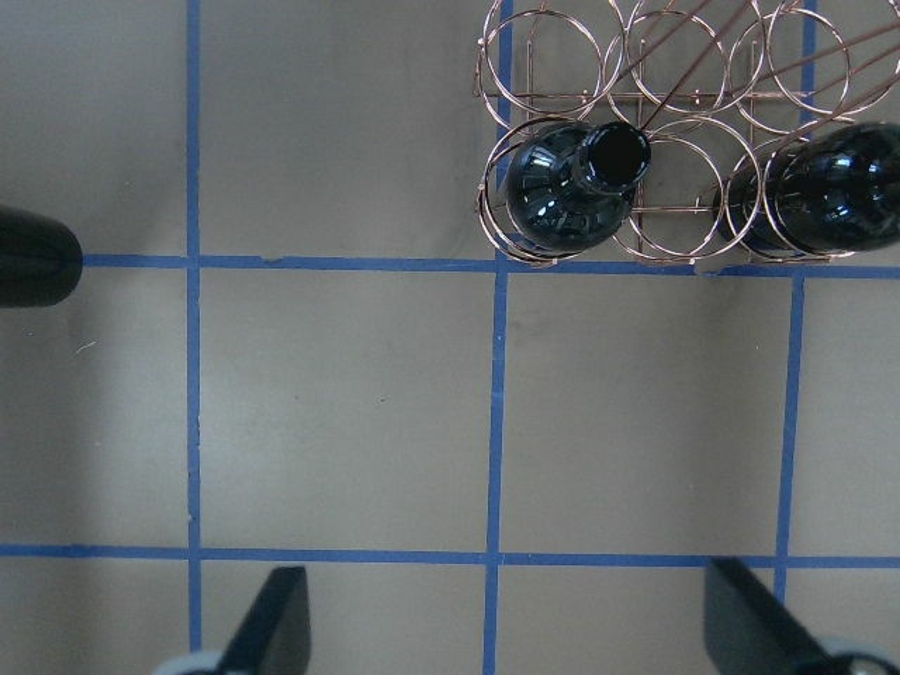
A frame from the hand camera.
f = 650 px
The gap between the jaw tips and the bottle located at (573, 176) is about 18.8 centimetres.
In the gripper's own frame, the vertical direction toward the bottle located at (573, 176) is up.
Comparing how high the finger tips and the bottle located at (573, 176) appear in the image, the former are lower.
